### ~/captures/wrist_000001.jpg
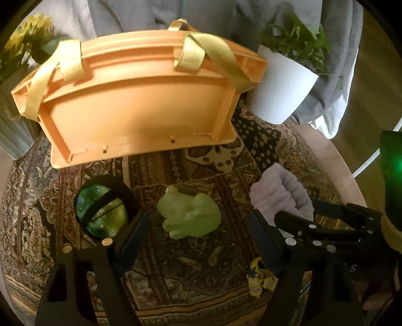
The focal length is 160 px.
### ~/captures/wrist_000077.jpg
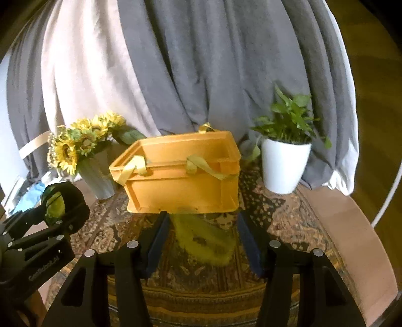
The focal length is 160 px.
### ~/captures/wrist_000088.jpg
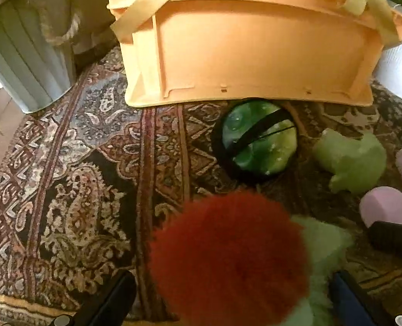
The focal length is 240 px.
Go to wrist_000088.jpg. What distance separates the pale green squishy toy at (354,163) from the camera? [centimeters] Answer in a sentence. The pale green squishy toy at (354,163) has a depth from the camera of 15 centimeters.
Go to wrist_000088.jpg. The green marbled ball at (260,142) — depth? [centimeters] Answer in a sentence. Relative to the camera, the green marbled ball at (260,142) sits at a depth of 14 centimeters.
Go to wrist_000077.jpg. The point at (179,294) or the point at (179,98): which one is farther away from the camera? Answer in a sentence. For the point at (179,294) versus the point at (179,98), the deeper object is the point at (179,98).
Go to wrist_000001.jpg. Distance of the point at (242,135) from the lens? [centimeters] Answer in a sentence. The camera sees the point at (242,135) at a depth of 26 centimeters.
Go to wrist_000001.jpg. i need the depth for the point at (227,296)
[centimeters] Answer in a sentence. The camera sees the point at (227,296) at a depth of 12 centimeters.
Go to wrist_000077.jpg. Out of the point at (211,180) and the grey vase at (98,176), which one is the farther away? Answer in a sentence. As for the point at (211,180) and the grey vase at (98,176), the farther away is the grey vase at (98,176).
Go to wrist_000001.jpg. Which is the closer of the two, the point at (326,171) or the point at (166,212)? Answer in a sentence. Looking at the point at (326,171) and the point at (166,212), what sits nearer the lens is the point at (166,212).
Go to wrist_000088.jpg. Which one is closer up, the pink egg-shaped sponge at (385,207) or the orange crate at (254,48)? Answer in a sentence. Looking at the pink egg-shaped sponge at (385,207) and the orange crate at (254,48), what sits nearer the lens is the pink egg-shaped sponge.
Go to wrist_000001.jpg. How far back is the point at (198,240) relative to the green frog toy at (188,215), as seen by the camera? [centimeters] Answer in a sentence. The additional distance from the camera to the point at (198,240), beyond the green frog toy at (188,215), is 3 centimeters.
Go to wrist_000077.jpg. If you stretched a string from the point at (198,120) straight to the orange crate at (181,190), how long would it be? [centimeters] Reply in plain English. Straight-line distance, the point at (198,120) to the orange crate at (181,190): 25 centimeters.
